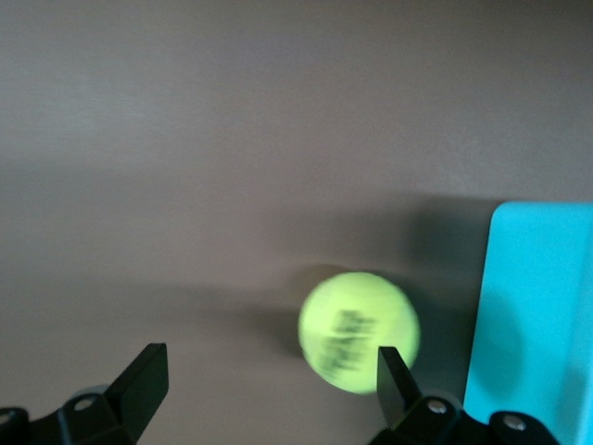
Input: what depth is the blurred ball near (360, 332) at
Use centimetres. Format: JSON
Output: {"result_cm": 20.3}
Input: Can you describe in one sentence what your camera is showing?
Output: A yellow-green tennis ball with dark printing sits on a plain grey surface near a bright blue object with a rounded corner, with two black gripper fingers at the bottom of the view.
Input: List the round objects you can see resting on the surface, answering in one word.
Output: Ball
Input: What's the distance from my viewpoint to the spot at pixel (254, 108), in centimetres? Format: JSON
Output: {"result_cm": 23.1}
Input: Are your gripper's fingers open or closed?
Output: Open, spread apart
